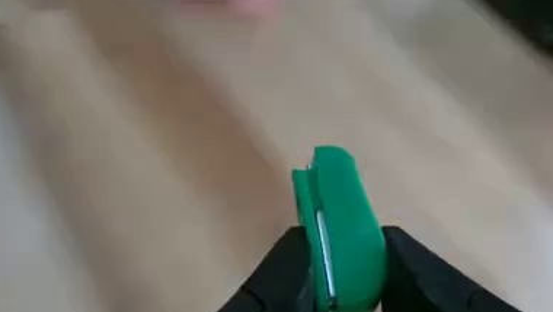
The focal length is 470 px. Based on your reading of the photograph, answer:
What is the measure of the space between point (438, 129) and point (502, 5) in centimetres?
11.2

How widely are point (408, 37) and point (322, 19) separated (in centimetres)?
4.9

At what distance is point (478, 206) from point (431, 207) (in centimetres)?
2.3

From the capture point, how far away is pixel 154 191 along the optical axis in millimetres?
183

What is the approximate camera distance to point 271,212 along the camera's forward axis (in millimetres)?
187

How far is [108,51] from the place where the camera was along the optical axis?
8.56 inches

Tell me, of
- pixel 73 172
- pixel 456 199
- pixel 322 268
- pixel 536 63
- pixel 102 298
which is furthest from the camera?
pixel 536 63

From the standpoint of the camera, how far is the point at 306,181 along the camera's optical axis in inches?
4.34

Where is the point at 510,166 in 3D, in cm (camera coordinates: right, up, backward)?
(11.3, -0.5, -22.1)

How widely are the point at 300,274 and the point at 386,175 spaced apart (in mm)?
134

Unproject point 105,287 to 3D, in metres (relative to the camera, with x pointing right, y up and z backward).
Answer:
(-0.057, -0.044, -0.160)

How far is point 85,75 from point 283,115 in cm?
8.7

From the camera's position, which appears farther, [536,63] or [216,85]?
[536,63]

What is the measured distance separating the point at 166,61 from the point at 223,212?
80 millimetres

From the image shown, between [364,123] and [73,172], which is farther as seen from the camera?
[364,123]

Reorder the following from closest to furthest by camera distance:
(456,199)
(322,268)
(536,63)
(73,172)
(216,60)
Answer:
1. (322,268)
2. (73,172)
3. (456,199)
4. (216,60)
5. (536,63)

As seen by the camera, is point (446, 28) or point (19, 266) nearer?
point (19, 266)

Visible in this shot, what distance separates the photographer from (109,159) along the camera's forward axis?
18.7cm

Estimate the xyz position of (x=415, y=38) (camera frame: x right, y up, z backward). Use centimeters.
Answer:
(7.8, 6.6, -26.3)

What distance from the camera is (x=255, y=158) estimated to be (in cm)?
20.0

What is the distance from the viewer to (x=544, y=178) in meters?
0.22

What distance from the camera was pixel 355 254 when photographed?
9.4 cm

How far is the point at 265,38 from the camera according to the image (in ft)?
0.79
